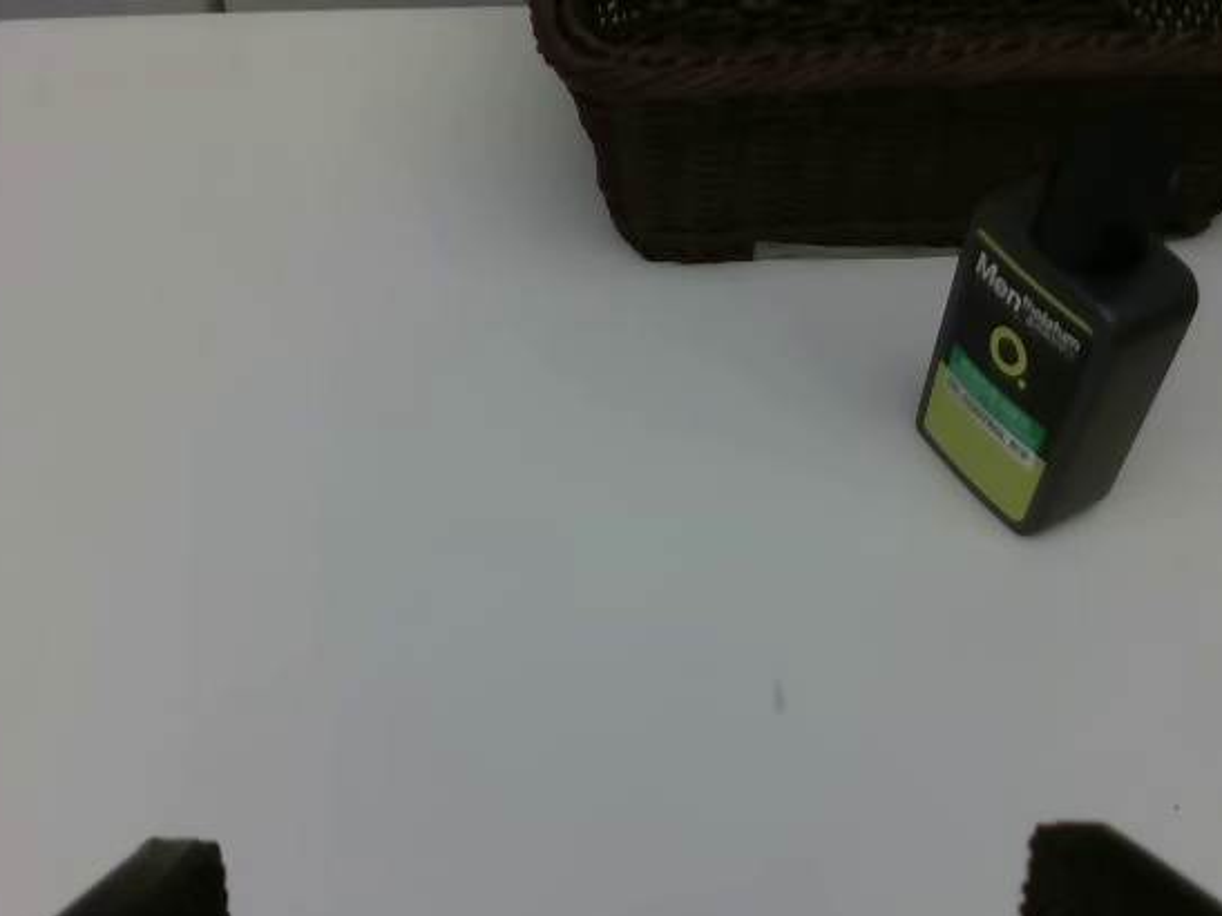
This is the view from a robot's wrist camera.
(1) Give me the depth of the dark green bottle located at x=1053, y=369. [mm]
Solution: 382
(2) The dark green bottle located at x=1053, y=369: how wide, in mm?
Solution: 65
